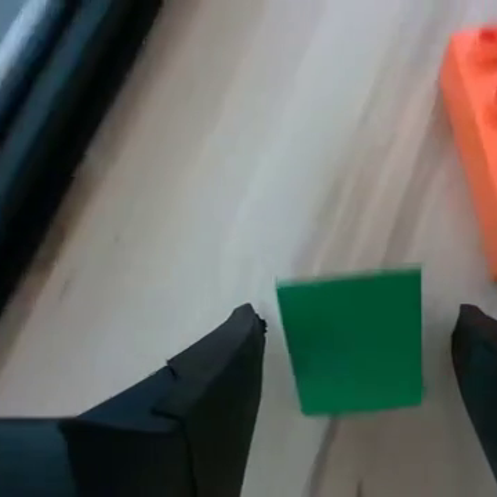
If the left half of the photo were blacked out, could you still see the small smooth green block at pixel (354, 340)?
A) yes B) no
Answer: A
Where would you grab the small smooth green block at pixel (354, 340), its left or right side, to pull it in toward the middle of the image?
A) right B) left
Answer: B
